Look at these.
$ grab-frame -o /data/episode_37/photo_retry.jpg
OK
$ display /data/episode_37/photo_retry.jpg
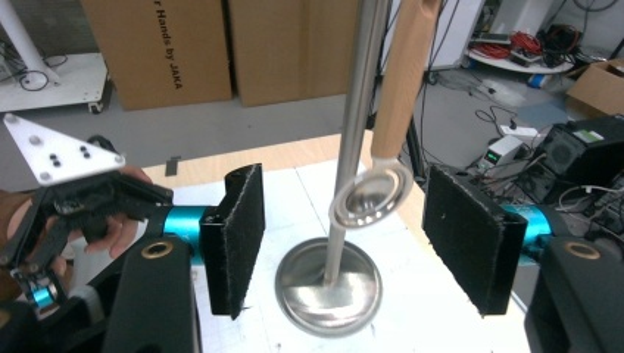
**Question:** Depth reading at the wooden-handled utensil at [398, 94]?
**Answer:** 18.2 centimetres

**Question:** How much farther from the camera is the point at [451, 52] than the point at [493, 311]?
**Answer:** 229.9 centimetres

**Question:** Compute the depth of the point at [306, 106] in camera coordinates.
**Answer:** 197.3 centimetres

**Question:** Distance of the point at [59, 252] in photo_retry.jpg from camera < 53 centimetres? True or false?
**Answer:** True

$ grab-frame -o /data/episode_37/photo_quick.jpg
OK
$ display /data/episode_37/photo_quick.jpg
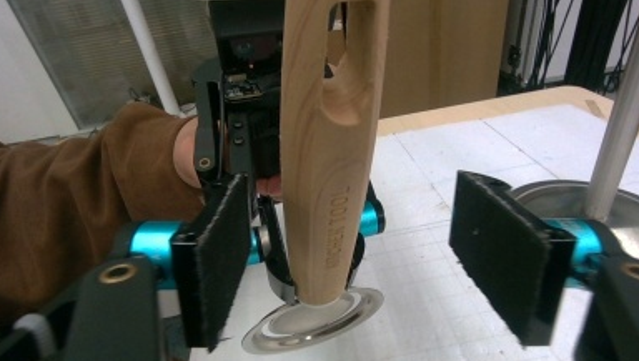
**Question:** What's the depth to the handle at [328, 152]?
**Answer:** 8.7 centimetres

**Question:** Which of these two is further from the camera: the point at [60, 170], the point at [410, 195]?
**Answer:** The point at [410, 195]

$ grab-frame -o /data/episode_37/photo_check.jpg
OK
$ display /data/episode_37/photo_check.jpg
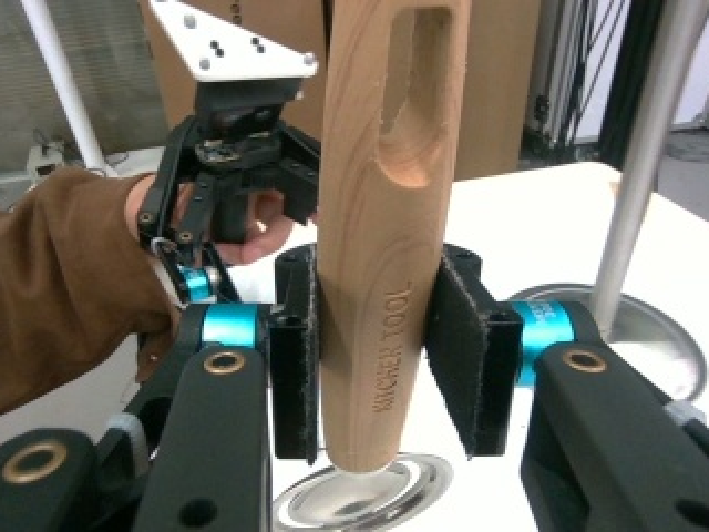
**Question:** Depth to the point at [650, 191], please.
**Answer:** 30.1 centimetres

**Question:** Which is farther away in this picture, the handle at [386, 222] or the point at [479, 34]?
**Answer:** The point at [479, 34]

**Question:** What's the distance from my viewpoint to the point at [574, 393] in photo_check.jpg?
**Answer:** 6.5 centimetres

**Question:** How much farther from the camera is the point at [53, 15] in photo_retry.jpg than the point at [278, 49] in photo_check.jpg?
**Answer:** 191.4 centimetres

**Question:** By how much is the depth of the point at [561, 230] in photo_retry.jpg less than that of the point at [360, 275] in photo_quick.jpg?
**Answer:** 24.2 centimetres

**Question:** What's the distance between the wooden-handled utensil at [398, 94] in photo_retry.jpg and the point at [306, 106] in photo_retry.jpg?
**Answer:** 183.4 centimetres

